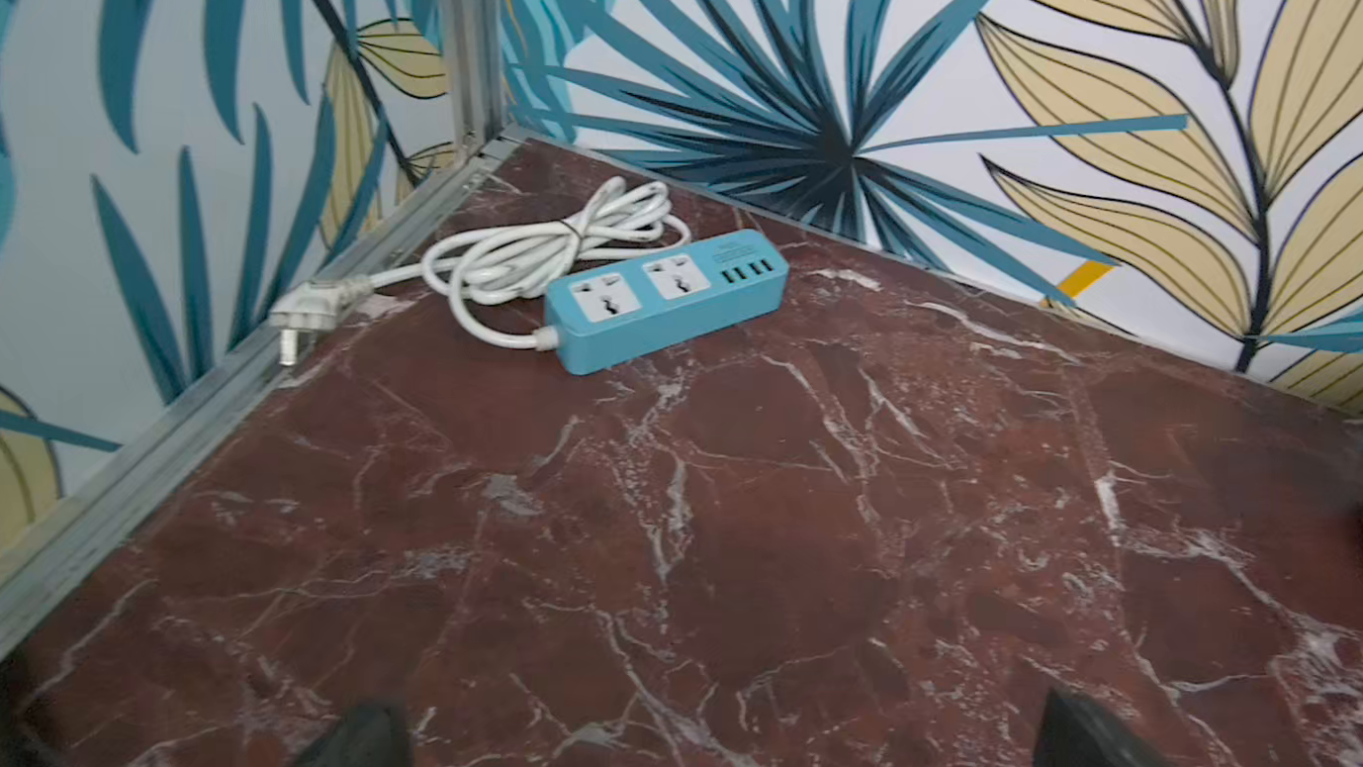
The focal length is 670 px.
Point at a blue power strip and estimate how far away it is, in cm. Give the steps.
Location: (619, 311)
Edge pixels: (655, 255), (680, 342)
Apparent span = sqrt((680 - 655)^2 + (342 - 255)^2) = 91 px
Physical span: about 5.5 cm
Depth = focal length * physical span / apparent span = 670 * 5.5 / 91 = 40.5 cm
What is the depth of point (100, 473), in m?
0.359
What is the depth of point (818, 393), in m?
0.419
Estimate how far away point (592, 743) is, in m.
0.271
